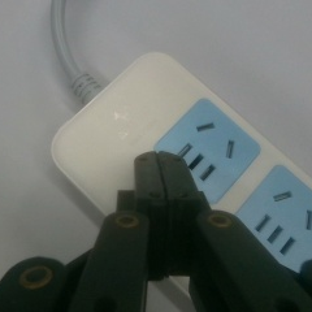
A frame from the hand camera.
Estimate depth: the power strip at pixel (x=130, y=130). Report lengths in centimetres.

In this image, the depth of the power strip at pixel (x=130, y=130) is roughly 11.9 cm.

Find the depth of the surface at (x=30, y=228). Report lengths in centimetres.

The surface at (x=30, y=228) has a depth from the camera of 13.1 cm.

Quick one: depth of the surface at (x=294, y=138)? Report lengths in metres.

Measured from the camera, the surface at (x=294, y=138) is 0.162 m away.

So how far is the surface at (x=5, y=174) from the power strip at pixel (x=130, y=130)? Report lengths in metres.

Between the surface at (x=5, y=174) and the power strip at pixel (x=130, y=130), the distance is 0.069 m.

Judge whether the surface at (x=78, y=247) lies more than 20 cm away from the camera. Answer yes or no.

no

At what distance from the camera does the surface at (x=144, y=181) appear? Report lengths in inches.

Seen from the camera, the surface at (x=144, y=181) lies at a depth of 3.3 in.

